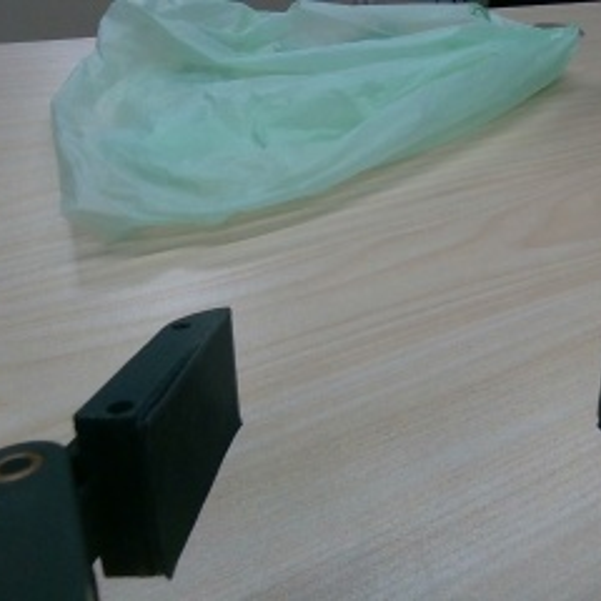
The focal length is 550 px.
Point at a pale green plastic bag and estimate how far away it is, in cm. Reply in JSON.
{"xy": [231, 106], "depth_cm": 28.4}
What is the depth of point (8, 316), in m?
0.188
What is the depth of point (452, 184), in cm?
28.0
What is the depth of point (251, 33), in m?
0.380
